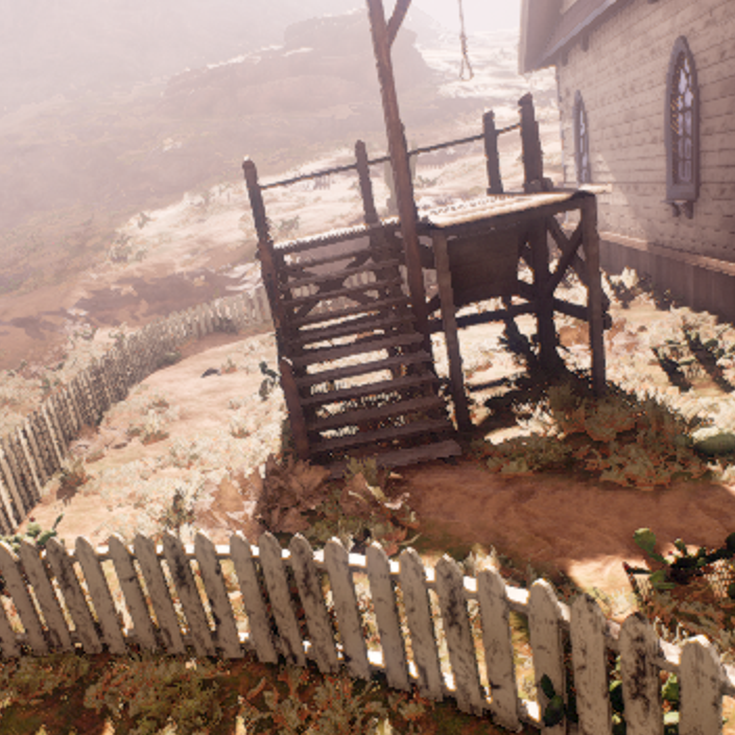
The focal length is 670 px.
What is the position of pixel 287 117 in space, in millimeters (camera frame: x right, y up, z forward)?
(-5237, 15083, 42788)

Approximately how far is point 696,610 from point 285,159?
3510 centimetres

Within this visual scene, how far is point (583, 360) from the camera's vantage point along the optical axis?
9789 mm

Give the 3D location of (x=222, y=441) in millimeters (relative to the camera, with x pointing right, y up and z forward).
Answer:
(-2066, -1070, 9150)

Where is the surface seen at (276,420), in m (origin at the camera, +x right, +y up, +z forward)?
(-1.37, -0.82, 9.68)

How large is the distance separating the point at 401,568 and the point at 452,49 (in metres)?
76.5

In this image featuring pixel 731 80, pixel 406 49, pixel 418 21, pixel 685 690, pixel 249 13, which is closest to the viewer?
pixel 685 690

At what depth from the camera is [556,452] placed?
6.98m

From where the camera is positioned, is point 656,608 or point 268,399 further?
point 268,399

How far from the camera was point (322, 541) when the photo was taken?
5.80 metres

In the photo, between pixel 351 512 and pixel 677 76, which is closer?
pixel 351 512

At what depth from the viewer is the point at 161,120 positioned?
45066mm

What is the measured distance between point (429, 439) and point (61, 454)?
5.67m

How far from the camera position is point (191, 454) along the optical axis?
8762 millimetres

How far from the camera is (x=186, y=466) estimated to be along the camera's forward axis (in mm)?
8464

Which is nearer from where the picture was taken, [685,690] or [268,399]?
[685,690]

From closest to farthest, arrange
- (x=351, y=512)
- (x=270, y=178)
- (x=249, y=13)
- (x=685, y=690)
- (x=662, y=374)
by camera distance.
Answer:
1. (x=685, y=690)
2. (x=351, y=512)
3. (x=662, y=374)
4. (x=270, y=178)
5. (x=249, y=13)

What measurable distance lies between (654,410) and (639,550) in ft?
7.10

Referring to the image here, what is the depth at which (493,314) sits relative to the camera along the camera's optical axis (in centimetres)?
969

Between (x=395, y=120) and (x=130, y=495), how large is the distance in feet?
17.9

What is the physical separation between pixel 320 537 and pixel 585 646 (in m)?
2.96

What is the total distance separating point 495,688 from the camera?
360 cm

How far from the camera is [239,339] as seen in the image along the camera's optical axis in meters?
17.3
